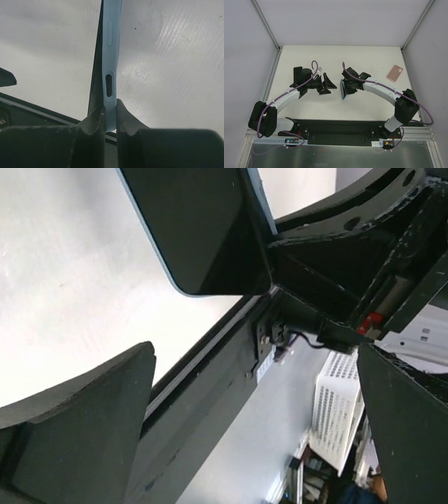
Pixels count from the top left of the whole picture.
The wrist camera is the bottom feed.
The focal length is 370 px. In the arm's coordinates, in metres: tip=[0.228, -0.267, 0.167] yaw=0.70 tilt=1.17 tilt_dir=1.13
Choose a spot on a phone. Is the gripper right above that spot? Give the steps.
Phone: at (191, 188)
Where the gripper would land: (19, 285)
Error right in the picture ≈ 0.053 m
Error up in the picture ≈ 0.050 m
Picture right, in the arm's axes = (cos(yaw), sin(yaw)) = (cos(0.70), sin(0.70)) = (0.765, 0.644)
Picture up, in the arm's axes = (-sin(yaw), cos(yaw)) = (-0.644, 0.765)
Move = error right × picture right + error up × picture up = 0.053 × (0.765, 0.644) + 0.050 × (-0.644, 0.765) = (0.008, 0.072) m
New position = tip + move = (0.228, -0.267) + (0.008, 0.072) = (0.236, -0.195) m
Distance to move = √(0.008² + 0.072²) = 0.072 m
Lined up (within 0.02 m)? 0.072 ≥ 0.02, so no
